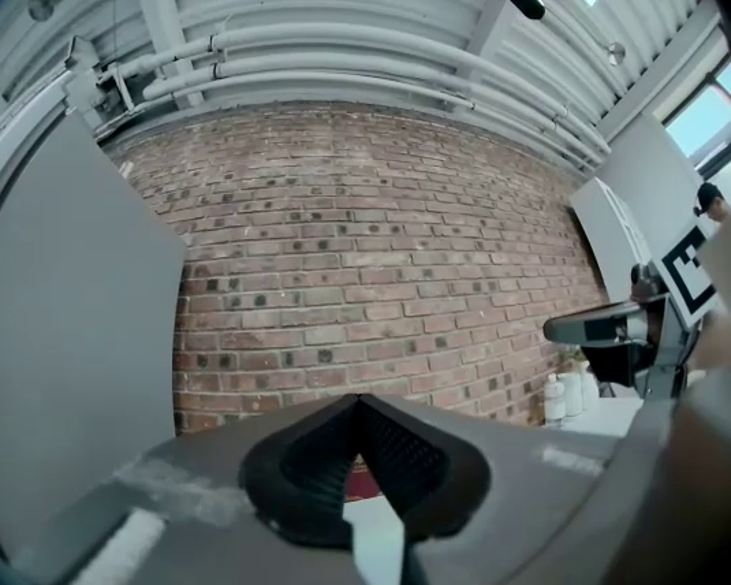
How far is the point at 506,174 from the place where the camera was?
99.9cm

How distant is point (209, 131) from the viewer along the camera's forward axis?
2.408 feet

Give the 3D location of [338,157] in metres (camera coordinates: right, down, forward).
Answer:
(-0.111, -0.581, 0.783)

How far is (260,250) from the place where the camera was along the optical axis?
1.986ft

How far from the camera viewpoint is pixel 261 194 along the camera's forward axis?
2.188 ft

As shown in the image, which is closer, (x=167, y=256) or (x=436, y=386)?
(x=167, y=256)

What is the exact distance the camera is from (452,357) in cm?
62.1

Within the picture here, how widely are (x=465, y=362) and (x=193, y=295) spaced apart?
2.930 ft

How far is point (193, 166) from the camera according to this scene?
0.656 meters

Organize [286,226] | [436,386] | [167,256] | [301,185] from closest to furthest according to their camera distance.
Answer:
[167,256] → [436,386] → [286,226] → [301,185]

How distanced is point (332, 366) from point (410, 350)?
0.767ft

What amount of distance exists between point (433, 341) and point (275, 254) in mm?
569

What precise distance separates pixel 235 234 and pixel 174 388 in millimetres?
531

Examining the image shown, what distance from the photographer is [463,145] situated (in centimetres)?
100.1

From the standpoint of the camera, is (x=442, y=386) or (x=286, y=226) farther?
(x=286, y=226)

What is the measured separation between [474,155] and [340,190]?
87.2 cm

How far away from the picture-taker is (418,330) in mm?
626

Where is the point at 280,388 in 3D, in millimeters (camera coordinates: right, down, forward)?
(-227, 265, 506)

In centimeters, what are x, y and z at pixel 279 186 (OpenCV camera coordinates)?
(-32.4, -40.5, 69.0)

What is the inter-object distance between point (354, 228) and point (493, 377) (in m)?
0.704

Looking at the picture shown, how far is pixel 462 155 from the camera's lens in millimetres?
961

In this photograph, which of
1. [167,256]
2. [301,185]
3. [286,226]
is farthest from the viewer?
[301,185]

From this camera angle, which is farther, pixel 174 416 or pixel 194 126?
pixel 194 126
